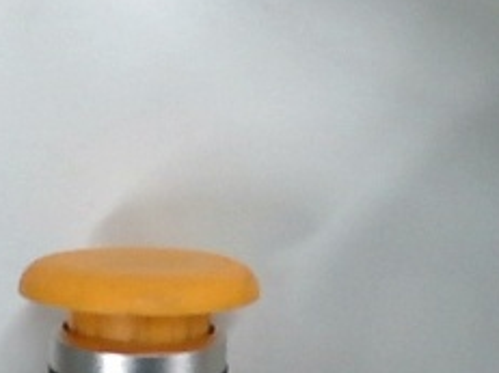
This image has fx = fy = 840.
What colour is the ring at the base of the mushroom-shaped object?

Silver

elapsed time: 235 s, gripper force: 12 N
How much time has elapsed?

235 s

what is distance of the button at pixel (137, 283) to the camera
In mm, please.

164 millimetres

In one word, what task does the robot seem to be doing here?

Pressing

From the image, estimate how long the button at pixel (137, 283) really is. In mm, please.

45 millimetres

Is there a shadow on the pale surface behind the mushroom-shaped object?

Yes, there is

